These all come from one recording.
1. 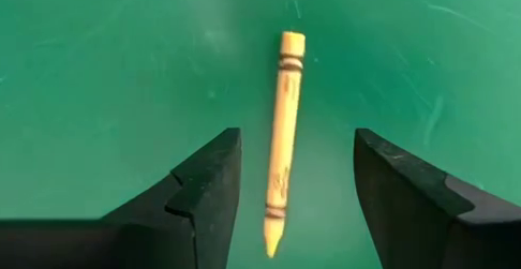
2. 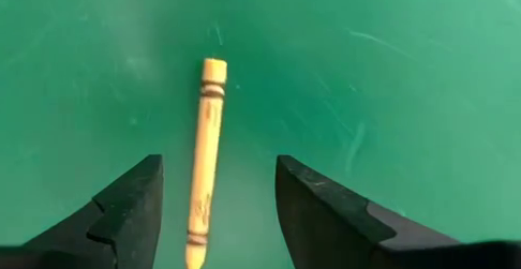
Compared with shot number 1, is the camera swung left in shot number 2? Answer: no
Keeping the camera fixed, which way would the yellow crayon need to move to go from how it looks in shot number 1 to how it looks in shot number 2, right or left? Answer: left
